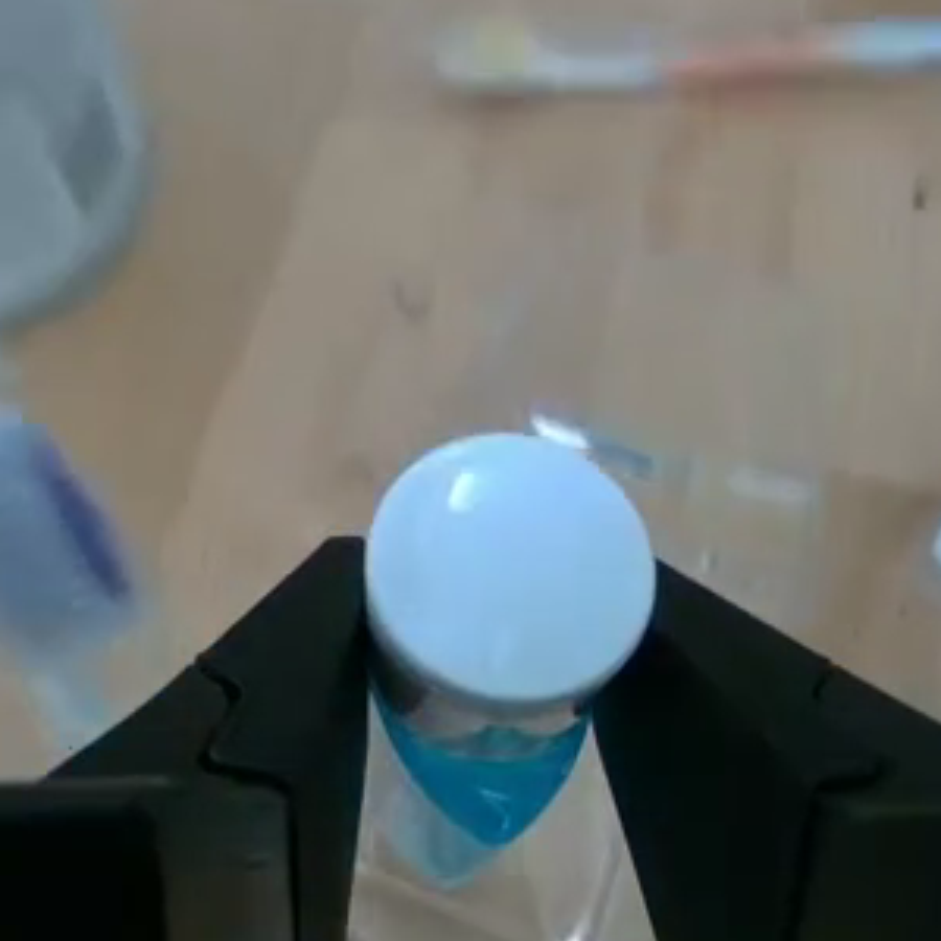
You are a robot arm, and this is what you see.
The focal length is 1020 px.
The estimated width of the white cap is 2.2 cm.
The white cap at (509, 547) and the toothbrush at (503, 58) sit about 26.7 cm from each other.
Relative to the camera, the toothbrush at (503, 58) sits at a depth of 31.5 cm.
